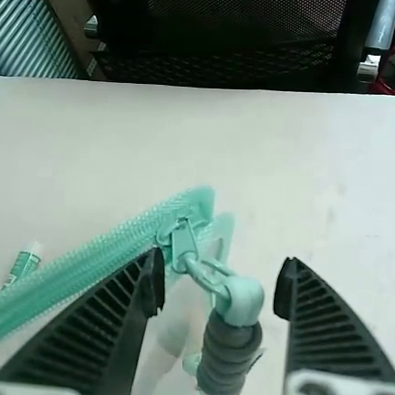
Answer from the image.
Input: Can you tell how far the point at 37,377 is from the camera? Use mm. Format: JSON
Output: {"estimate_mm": 80}
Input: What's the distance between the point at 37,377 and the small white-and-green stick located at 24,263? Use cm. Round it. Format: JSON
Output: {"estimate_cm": 27}
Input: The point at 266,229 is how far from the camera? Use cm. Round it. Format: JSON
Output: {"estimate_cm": 33}
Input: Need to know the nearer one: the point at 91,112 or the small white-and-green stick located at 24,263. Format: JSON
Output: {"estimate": "small white-and-green stick located at 24,263"}
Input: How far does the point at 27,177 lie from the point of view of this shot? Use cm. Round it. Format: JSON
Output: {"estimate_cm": 38}
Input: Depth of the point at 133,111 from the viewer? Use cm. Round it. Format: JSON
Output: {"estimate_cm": 40}
